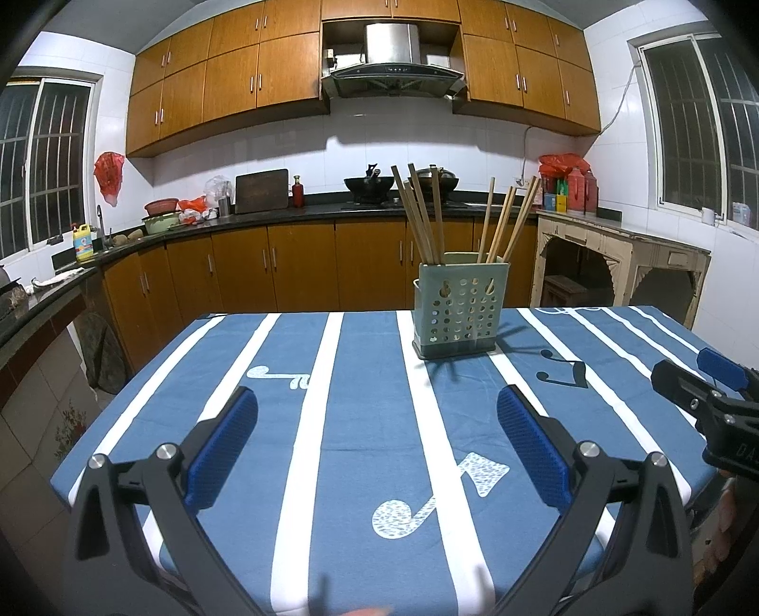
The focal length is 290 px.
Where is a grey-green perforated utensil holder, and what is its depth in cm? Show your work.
Pixel: (457, 317)
Opposite edges: (460, 354), (461, 252)
Apparent size = √((461 - 460)² + (354 - 252)²) = 102 px
Actual size ≈ 15.5 cm
Distance from the camera = focal length · actual size / apparent size = 290 · 15.5 / 102 = 44.1 cm
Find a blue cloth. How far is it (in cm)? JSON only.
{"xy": [370, 559], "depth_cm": 15.7}
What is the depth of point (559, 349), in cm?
42.1
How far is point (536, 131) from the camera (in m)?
1.737
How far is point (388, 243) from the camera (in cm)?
152.5
